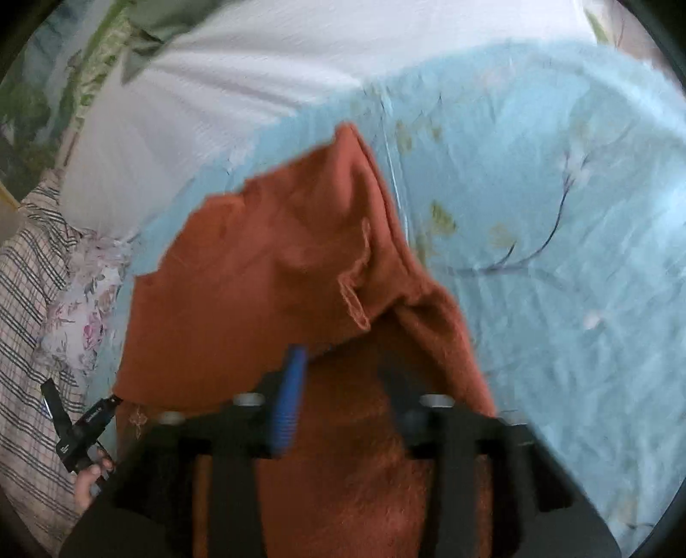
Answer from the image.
Looking at point (528, 156) and point (223, 180), the camera sits closer to point (528, 156).
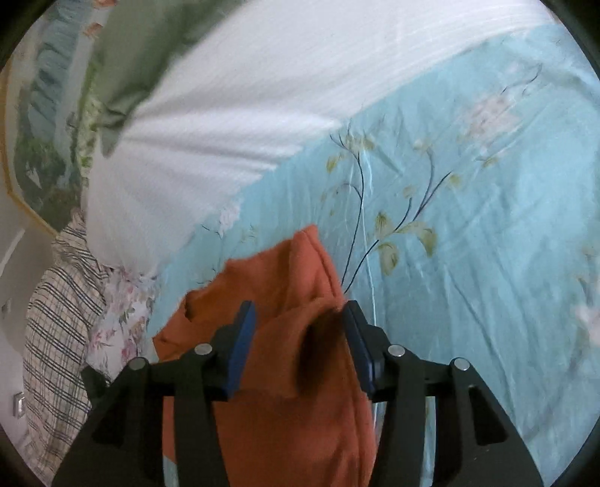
Looking at point (270, 223) and point (237, 366), the camera sits closer to point (237, 366).
